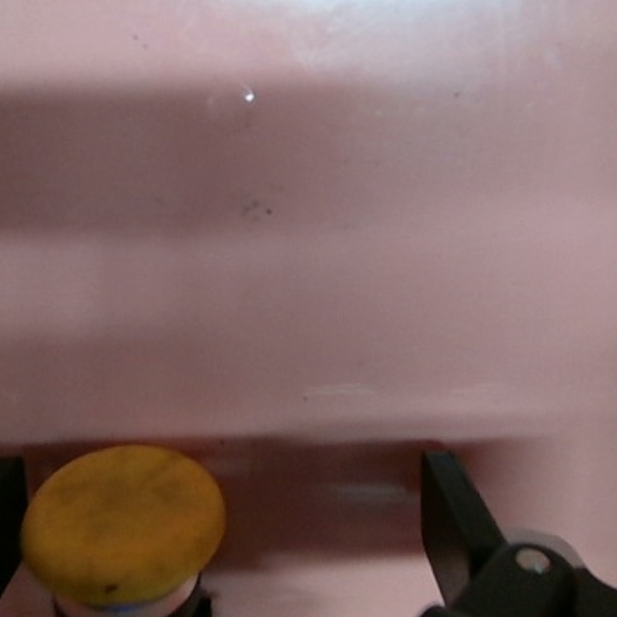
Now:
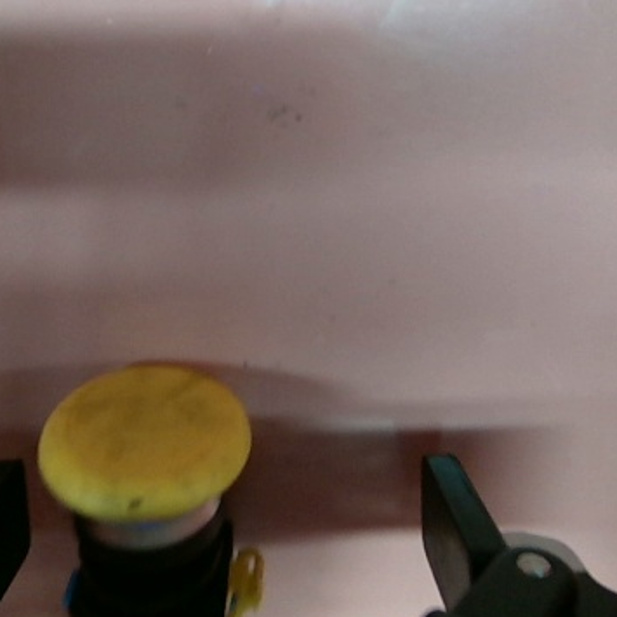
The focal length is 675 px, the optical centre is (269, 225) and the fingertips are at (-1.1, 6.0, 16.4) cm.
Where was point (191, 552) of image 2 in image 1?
out of view
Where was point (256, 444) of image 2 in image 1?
[237, 502]
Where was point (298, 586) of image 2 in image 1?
out of view
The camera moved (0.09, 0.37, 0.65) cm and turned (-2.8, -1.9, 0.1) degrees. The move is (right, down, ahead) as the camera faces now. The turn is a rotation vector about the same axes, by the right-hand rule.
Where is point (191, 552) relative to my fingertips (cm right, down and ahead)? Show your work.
Same point in image 1: out of view, so can't triangulate
Depth ≈ 12.2 cm
Right of the camera = (x - centre x) * depth / focal length = (191 - 269) * 12.2 / 675 = -1.4 cm
Down from the camera = (y - centre y) * depth / focal length = (552 - 225) * 12.2 / 675 = 5.9 cm
From the fingertips = (right, down, depth) - fingertips = (-1.4, 5.9, 12.2) - (-1.1, 6.0, 16.4) = (-0.3, -0.1, -4.2) cm
Between the fingers? maybe
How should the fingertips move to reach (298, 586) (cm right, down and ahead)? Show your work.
Same point in image 1: out of view, so can't triangulate
Depth ≈ 16.0 cm
Right of the camera = (x - centre x) * depth / focal length = (298 - 269) * 16.0 / 675 = 0.7 cm
Down from the camera = (y - centre y) * depth / focal length = (586 - 225) * 16.0 / 675 = 8.6 cm
From the fingertips = (right, down, depth) - fingertips = (0.7, 8.6, 16.0) - (-1.1, 6.0, 16.4) = (1.8, 2.6, -0.4) cm
Between the fingers? no
